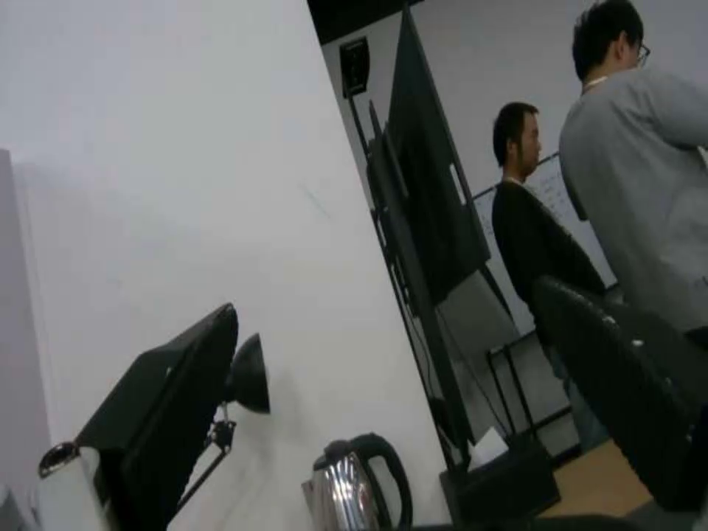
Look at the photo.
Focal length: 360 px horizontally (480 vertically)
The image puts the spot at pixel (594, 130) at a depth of one hundred eighteen centimetres.
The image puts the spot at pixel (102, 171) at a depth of ninety-four centimetres.
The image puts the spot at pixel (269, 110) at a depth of ninety-seven centimetres.
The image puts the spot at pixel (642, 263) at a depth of one hundred eleven centimetres.
